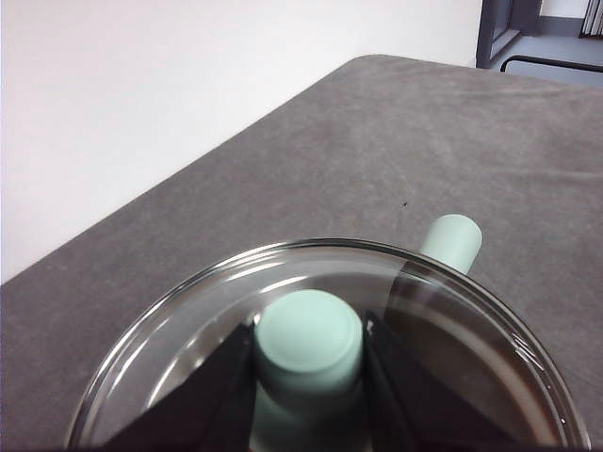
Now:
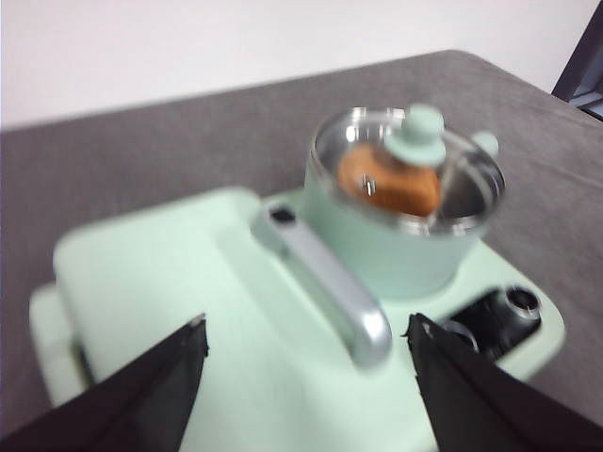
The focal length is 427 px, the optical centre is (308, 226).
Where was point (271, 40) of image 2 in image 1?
[115, 146]
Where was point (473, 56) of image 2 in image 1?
[382, 57]
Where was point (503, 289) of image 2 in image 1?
out of view
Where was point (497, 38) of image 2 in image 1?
[399, 24]
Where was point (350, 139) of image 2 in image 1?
hidden
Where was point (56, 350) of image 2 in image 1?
out of view
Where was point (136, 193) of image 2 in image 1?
out of view
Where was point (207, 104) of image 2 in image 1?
[54, 270]
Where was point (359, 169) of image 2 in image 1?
out of view
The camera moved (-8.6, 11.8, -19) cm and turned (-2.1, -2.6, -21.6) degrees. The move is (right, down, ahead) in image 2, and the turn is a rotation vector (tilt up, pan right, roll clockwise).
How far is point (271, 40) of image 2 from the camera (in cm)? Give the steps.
In image 1: (115, 146)
Lens distortion: small
With the camera's turn undone = (115, 146) rotated by (2.1, 2.6, 21.6) degrees = (181, 70)
Parallax in x = 181 - 271 = -90 px
Pixels from centre = 181 - 308 = -127 px
Depth = (focal length * move right - pixels from centre * move ahead) / parallax = (427 * (-8.6) - (-127) * (-19)) / (-90) = (-3672.2 - 2413) / (-90) = -6085.2 / (-90) = 67.6 cm
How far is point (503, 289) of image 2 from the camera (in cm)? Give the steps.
In image 1: out of view, so can't triangulate
Depth by eye: about 35.9 cm
